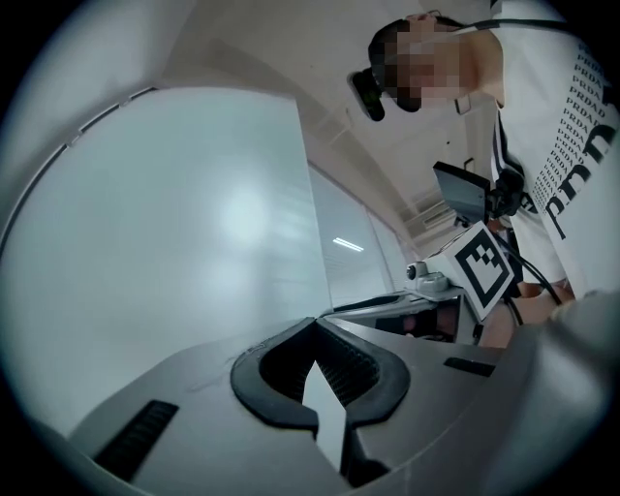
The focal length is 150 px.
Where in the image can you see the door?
(173, 212)

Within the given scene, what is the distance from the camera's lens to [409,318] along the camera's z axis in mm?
96
